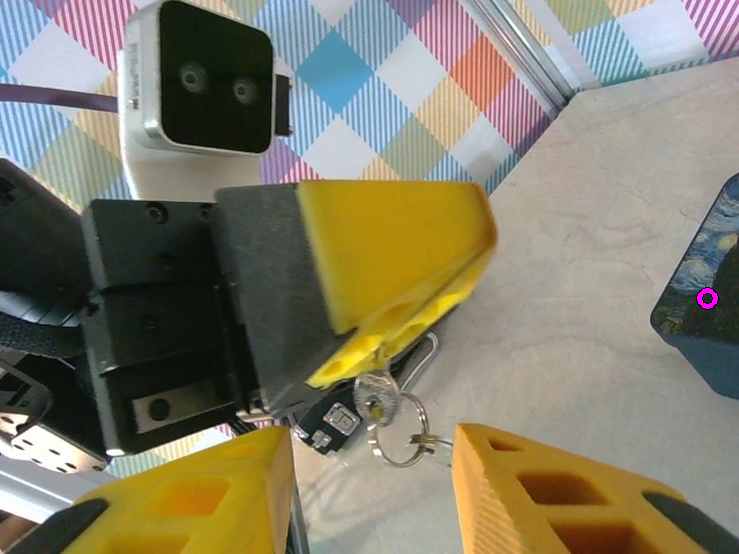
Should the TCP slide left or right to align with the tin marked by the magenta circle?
With respect to the fingers, the tin marked by the magenta circle is located on the right.

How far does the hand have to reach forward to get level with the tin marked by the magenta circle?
The tin marked by the magenta circle lies ahead of the gripper tips, along the gripper axis, by 153 mm.

